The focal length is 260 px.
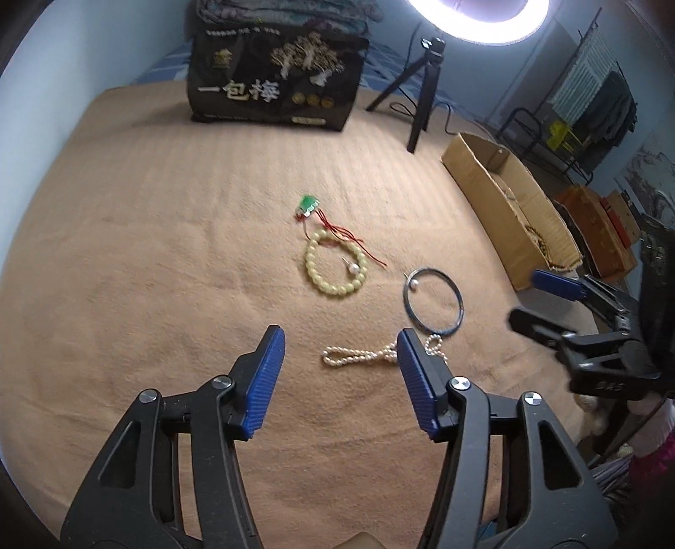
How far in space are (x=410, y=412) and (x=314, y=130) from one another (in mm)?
358

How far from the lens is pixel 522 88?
53.53 inches

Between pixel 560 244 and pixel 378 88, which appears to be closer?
pixel 560 244

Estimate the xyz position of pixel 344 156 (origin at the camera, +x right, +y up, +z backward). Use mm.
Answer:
(7, 143, -316)

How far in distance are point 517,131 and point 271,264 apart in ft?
8.51

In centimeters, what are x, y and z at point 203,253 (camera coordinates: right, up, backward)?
(-11.4, 1.1, -19.8)

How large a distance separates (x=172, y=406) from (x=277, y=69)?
1.174ft

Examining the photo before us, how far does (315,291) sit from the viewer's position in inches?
8.28

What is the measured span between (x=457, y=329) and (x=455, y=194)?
8.28 inches

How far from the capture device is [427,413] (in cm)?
6.9

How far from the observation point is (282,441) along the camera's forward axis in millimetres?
146

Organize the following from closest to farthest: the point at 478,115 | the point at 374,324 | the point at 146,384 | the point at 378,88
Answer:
the point at 146,384 < the point at 374,324 < the point at 378,88 < the point at 478,115

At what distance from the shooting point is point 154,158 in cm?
23.3

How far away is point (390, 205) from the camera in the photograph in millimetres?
287

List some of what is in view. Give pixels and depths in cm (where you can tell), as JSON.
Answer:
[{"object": "cardboard box", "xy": [501, 202], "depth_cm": 27.6}, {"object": "pearl strand", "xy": [359, 356]}, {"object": "brown bead necklace", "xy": [544, 245]}, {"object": "ring light", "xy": [475, 24]}]

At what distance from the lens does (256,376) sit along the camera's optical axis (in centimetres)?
7.9

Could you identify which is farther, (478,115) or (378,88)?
(478,115)

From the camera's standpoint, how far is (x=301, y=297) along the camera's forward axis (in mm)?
204
